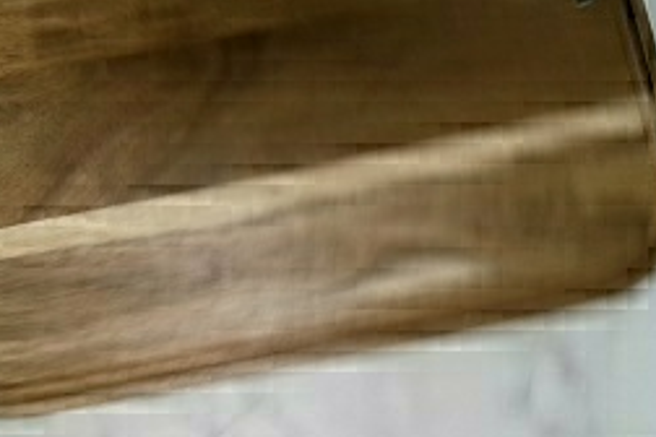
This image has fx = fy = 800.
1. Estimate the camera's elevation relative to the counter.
roughly 40.7 centimetres
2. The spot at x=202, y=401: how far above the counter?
roughly 0.0 centimetres
